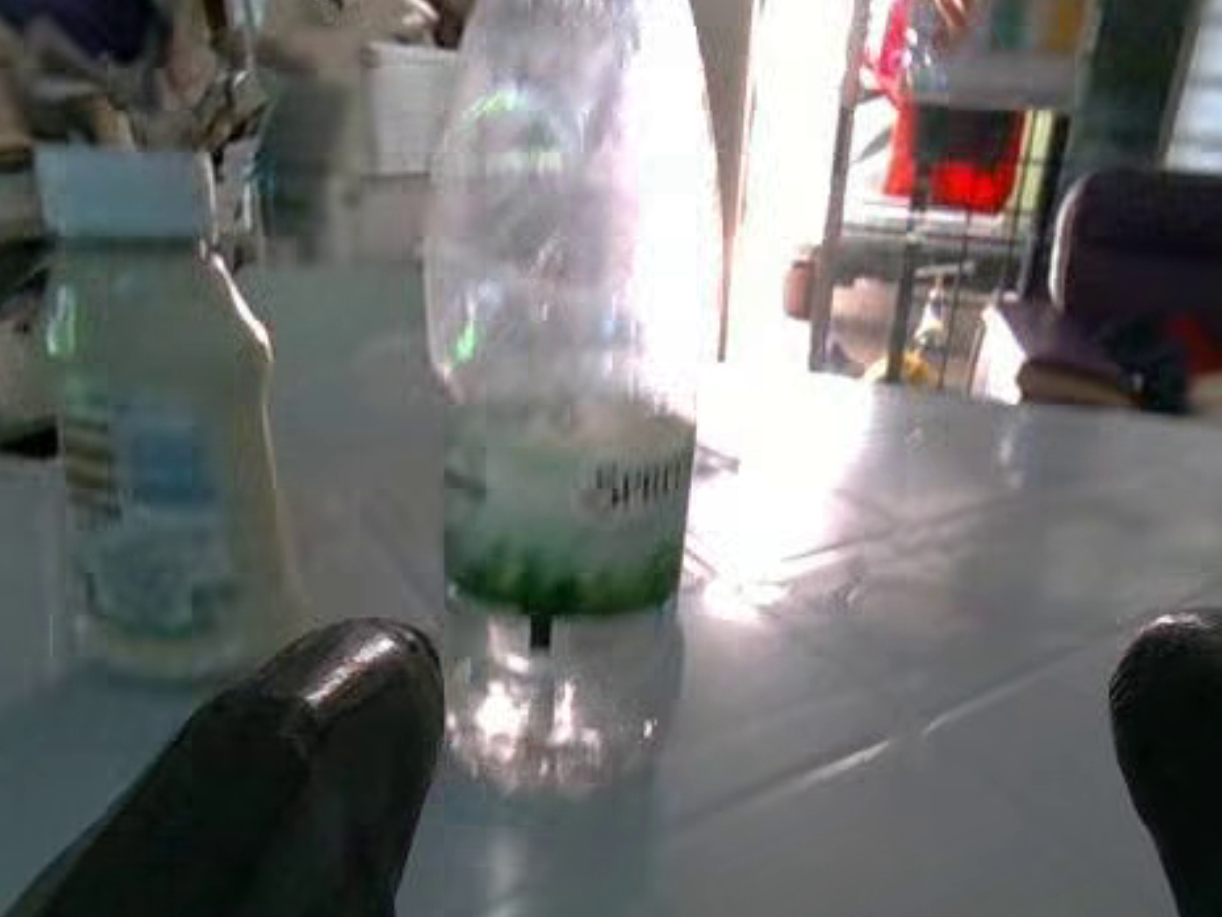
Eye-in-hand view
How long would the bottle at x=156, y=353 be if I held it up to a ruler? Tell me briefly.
The length of the bottle at x=156, y=353 is about 13.2 centimeters.

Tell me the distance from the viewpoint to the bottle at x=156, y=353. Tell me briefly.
From the viewpoint of this photo, the bottle at x=156, y=353 is 25.8 centimeters away.

